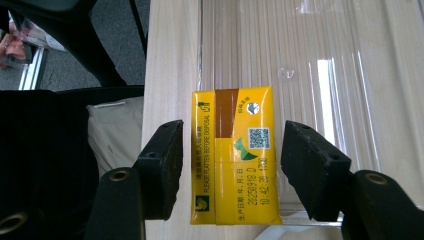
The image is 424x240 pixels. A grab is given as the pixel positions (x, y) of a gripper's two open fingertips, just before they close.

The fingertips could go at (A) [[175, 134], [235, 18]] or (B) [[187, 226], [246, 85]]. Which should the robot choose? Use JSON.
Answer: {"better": "B", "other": "slips"}

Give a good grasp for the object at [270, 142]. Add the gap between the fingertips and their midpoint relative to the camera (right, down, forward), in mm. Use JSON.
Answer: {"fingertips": [[183, 156], [285, 154]], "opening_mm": 59, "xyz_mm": [13, 21, 128]}

